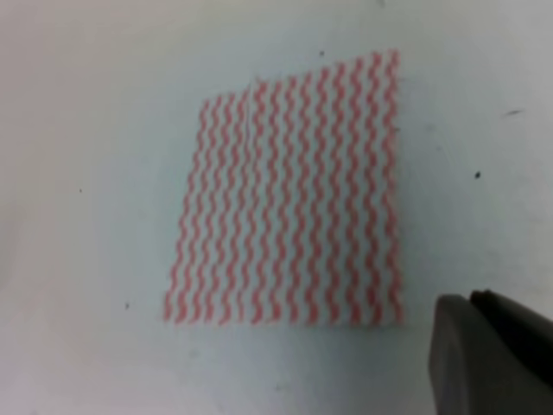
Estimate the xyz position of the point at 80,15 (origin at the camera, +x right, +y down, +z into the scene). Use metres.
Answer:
(-0.239, -0.265, 0.680)

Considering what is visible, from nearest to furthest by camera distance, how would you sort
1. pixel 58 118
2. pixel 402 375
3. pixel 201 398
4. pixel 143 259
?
pixel 402 375, pixel 201 398, pixel 143 259, pixel 58 118

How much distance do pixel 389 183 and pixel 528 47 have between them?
12.3 centimetres

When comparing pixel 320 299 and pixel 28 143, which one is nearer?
pixel 320 299

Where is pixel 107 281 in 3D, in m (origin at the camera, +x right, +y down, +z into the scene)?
(-0.141, 0.052, 0.465)

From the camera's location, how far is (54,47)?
0.69 metres

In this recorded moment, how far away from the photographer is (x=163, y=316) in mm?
415

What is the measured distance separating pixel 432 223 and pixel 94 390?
293 millimetres

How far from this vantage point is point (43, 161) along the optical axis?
596 mm

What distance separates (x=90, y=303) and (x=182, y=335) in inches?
4.55

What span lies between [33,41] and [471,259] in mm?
662

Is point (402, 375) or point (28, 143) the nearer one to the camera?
point (402, 375)

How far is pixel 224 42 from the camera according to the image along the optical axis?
507 millimetres

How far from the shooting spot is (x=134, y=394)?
1.324 ft

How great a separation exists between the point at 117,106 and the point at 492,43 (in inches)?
14.58

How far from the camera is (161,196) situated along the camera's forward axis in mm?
470

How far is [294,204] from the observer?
0.39 metres

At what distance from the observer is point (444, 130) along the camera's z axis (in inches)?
13.72

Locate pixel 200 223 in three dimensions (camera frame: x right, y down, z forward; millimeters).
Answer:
(-55, 1, 430)

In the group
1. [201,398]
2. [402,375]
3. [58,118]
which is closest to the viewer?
[402,375]

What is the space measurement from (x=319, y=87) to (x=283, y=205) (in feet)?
0.34

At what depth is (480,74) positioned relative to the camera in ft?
1.15

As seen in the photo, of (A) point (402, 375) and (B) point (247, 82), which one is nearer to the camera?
(A) point (402, 375)
